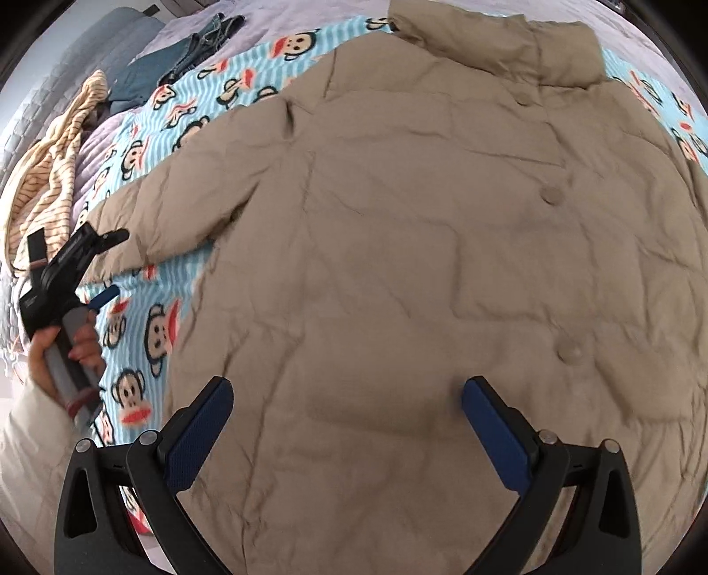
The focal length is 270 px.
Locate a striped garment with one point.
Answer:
(49, 177)

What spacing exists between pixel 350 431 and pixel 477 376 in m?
0.07

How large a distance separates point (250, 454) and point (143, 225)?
0.29m

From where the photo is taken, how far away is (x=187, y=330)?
0.643ft

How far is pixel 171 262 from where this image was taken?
25.2cm

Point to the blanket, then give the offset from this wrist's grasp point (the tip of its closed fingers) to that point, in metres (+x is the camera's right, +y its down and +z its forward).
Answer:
(146, 332), offset (-0.230, -0.002, 0.120)

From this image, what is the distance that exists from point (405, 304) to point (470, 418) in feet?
0.23

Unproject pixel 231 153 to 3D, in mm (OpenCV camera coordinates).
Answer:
(-108, -139, 211)

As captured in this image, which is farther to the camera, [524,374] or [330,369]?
[330,369]

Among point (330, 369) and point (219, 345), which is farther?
point (219, 345)

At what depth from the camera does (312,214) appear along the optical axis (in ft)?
0.57

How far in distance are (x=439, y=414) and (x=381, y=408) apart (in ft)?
0.10

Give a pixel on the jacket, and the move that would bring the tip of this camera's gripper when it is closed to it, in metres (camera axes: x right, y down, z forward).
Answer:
[398, 266], offset (0.028, -0.057, 0.021)

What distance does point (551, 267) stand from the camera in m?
0.12

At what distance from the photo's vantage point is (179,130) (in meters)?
0.29

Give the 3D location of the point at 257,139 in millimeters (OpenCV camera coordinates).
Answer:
(-79, -146, 203)

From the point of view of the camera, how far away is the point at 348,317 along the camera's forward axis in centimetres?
15.3

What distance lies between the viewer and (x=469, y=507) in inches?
4.10

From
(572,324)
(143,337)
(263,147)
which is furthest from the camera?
(143,337)

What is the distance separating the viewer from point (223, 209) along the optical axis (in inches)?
8.06
